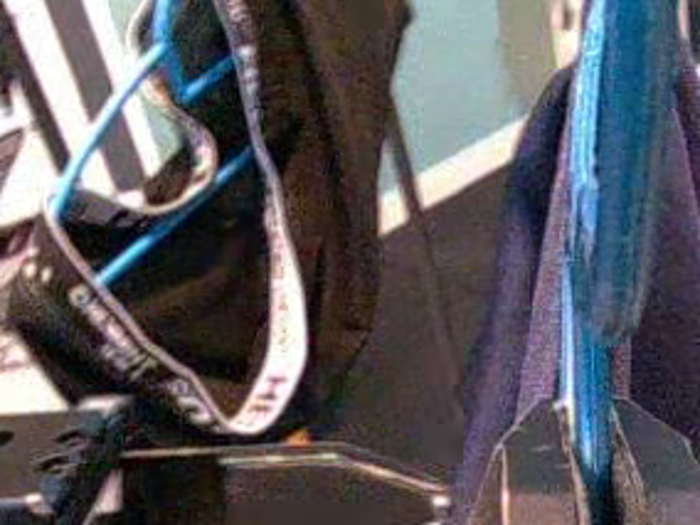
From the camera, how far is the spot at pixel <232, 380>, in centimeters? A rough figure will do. 60 cm.
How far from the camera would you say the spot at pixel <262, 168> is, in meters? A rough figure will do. 0.59 m.
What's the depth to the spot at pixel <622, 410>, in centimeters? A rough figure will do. 9 cm.
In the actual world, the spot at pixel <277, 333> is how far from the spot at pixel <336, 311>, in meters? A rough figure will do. 0.05 m.
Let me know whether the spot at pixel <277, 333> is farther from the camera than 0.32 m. Yep.
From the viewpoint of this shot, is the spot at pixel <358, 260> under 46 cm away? Nope.
